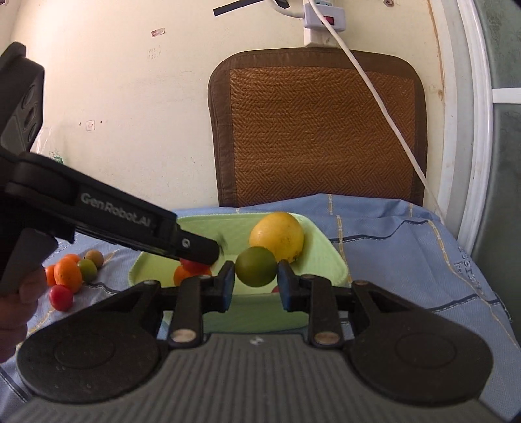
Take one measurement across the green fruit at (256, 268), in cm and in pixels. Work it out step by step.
True span ≈ 2.5 cm
Endpoints: (256, 246), (256, 287)
Span in pixels = 287 − 246 = 41 px
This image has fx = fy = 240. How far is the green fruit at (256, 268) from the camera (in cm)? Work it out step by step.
Distance from the camera = focal length × true span / span in pixels = 240 × 2.5 / 41 = 14.6 cm
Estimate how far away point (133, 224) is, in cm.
9.7
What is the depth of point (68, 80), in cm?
40.8
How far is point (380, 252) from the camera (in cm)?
28.1
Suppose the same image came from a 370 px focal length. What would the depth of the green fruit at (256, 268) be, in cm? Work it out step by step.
Distance from the camera = focal length × true span / span in pixels = 370 × 2.5 / 41 = 22.6 cm
